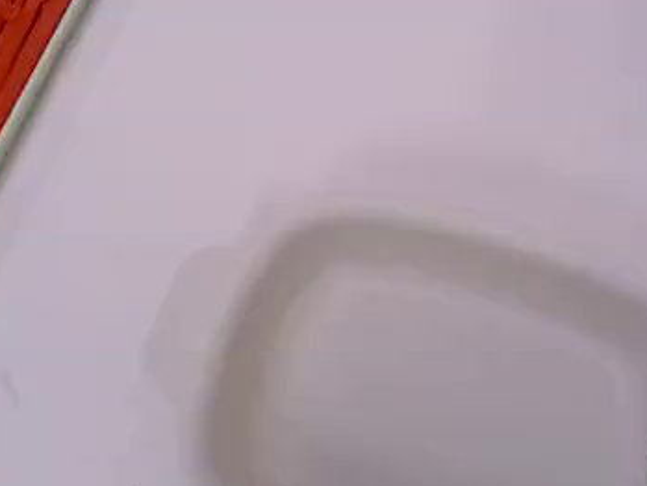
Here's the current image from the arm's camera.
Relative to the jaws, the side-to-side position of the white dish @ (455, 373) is sixty millimetres to the right.
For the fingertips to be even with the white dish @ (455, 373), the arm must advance one hundred sixty-seven millimetres.
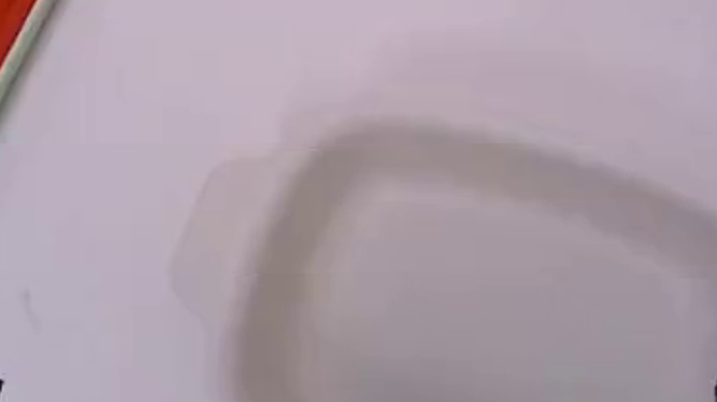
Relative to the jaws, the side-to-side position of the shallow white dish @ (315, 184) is nineteen millimetres to the left.
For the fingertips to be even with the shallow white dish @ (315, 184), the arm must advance two hundred one millimetres.
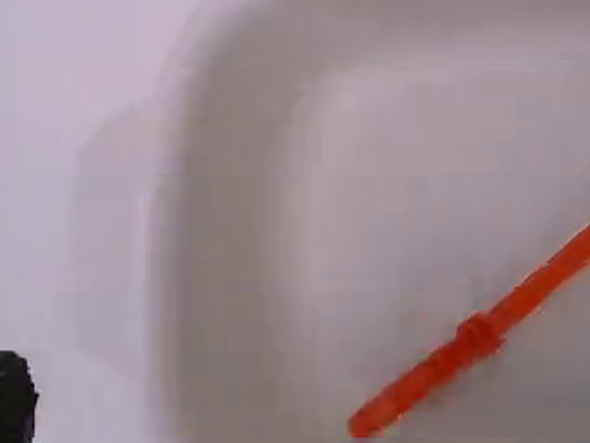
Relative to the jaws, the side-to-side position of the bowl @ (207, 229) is fifty millimetres to the left.
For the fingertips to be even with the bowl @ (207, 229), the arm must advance one hundred seven millimetres.
